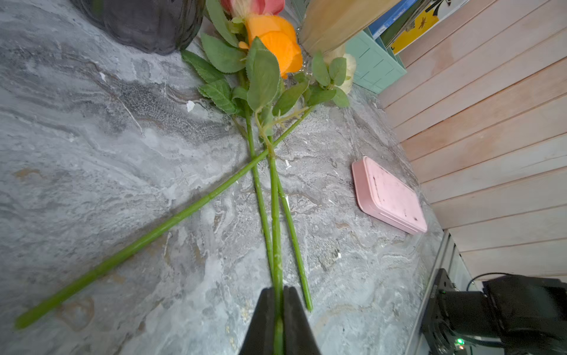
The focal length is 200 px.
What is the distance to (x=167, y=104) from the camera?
0.563ft

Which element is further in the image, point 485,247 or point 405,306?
point 485,247

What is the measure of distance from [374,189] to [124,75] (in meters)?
0.314

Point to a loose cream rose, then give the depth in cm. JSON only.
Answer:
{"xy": [348, 70], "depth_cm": 36.4}

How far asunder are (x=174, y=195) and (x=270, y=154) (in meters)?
0.106

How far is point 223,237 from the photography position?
16.1cm

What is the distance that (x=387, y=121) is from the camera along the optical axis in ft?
1.919

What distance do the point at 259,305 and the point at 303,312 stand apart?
18mm

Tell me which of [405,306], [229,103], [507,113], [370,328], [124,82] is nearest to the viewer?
[124,82]

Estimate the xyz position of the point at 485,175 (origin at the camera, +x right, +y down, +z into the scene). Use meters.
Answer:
(0.531, -0.015, 0.508)

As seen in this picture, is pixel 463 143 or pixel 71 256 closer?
pixel 71 256

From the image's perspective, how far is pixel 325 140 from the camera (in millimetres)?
317

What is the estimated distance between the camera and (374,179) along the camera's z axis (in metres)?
0.310

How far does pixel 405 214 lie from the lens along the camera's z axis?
33.6 cm

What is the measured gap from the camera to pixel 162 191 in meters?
0.146

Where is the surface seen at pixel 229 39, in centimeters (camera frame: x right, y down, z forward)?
(-5.3, -14.4, 21.5)

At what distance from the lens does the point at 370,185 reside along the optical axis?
0.300m

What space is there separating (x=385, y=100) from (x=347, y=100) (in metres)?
0.366
